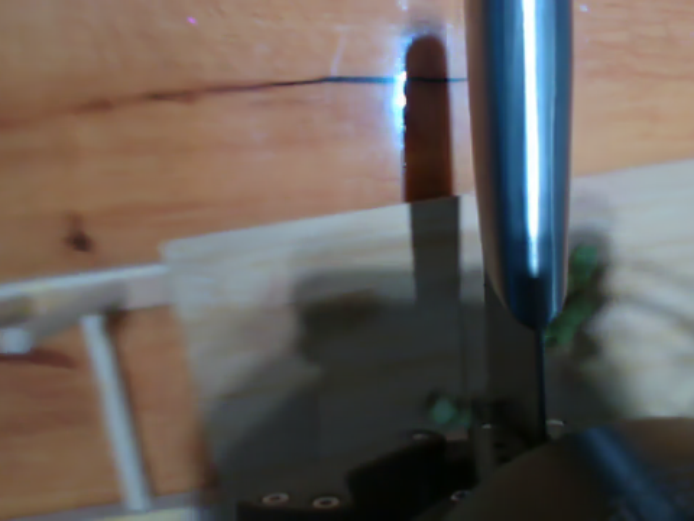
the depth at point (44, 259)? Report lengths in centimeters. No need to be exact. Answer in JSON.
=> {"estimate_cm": 32}
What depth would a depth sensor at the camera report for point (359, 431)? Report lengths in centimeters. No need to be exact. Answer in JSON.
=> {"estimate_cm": 31}
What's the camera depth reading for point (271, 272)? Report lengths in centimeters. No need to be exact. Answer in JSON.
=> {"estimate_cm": 30}
